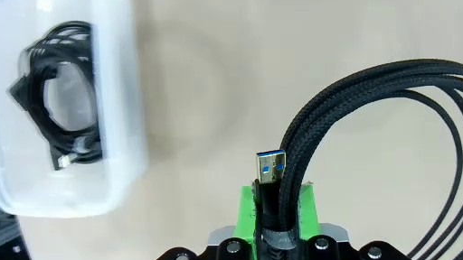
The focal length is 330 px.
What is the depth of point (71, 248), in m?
0.404
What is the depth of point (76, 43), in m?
0.321
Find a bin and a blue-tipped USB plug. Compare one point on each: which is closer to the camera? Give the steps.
Bin: pixel (108, 22), depth: about 28.2 cm
Blue-tipped USB plug: pixel (270, 166), depth: about 13.7 cm
Comparison: 13.7 < 28.2
Closer to the camera: blue-tipped USB plug
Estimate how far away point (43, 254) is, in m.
0.408
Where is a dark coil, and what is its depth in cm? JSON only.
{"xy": [57, 98], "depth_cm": 38.2}
